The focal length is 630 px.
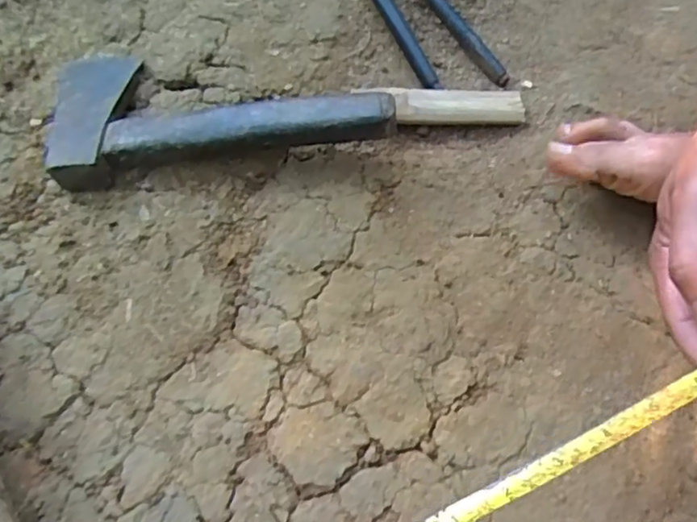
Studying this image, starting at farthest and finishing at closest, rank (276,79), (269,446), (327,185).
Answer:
(276,79), (327,185), (269,446)

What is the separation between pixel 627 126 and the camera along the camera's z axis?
1.621ft

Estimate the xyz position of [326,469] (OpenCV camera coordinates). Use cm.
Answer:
(-1.4, 12.9, 38.7)

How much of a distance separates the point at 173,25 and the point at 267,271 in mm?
258

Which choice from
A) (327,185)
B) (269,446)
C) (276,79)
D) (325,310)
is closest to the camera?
(269,446)

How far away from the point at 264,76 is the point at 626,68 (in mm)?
318

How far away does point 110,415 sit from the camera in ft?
1.315

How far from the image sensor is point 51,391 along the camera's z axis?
411 mm

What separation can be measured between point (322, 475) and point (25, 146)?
0.348 m

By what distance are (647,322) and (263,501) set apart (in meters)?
0.291

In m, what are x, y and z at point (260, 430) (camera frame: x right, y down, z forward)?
(-0.056, 0.107, 0.394)

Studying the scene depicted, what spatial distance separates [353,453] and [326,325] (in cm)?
8.6

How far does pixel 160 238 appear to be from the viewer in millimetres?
456

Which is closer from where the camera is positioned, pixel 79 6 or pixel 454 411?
pixel 454 411

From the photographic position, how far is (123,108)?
1.632 feet

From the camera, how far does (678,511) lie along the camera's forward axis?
0.398 m

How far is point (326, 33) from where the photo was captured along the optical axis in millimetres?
554

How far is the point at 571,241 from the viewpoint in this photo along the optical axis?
468 mm

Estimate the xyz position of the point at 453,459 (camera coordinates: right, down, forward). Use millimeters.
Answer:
(67, 127, 400)

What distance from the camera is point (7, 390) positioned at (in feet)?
1.350

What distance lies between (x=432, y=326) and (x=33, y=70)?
40.1 cm

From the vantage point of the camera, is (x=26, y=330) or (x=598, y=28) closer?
(x=26, y=330)

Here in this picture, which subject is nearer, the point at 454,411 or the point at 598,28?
the point at 454,411
